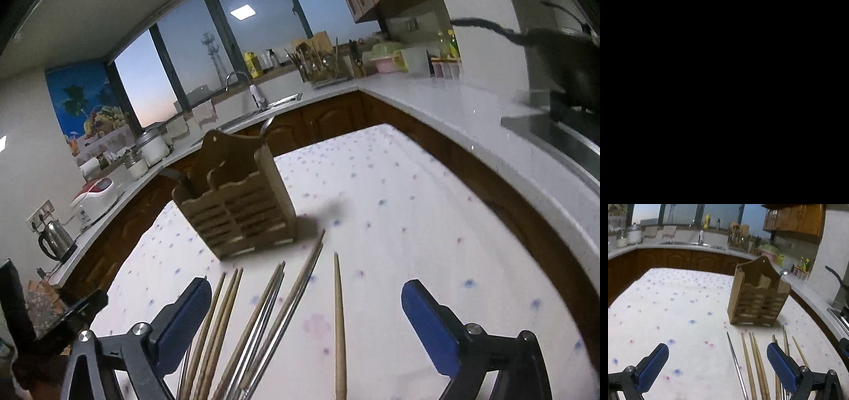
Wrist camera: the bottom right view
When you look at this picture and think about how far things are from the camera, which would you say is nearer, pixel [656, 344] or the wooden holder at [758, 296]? Pixel [656, 344]
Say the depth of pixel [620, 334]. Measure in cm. 17.8cm
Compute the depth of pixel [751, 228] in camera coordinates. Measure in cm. 173.4cm
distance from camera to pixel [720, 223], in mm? 1657mm
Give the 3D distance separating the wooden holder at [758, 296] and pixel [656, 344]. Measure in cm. 25.2cm
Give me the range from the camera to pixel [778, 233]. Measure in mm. 1570mm
